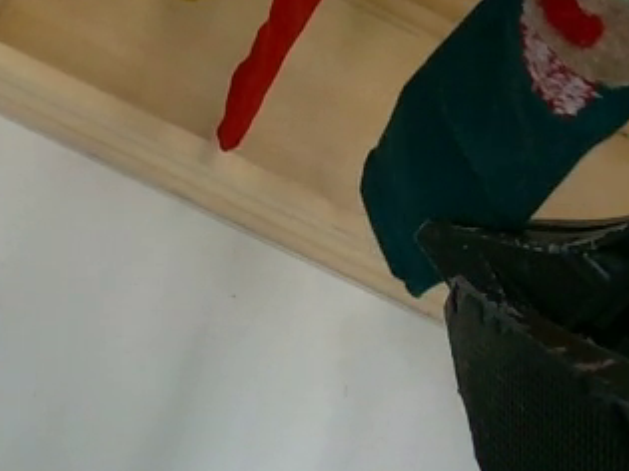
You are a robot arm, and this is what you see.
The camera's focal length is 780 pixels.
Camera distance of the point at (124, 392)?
The camera is 42.4 centimeters from the point at (124, 392).

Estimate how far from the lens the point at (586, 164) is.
That's 61.6 centimeters.

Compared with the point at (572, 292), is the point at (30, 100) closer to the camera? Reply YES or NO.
NO.

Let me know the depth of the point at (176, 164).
Somewhere near 45.5 centimeters.

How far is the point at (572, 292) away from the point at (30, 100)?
Around 31.9 centimeters, point to point.

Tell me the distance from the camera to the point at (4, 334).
41.3 centimeters.

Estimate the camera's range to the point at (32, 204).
Approximately 44.9 centimeters.

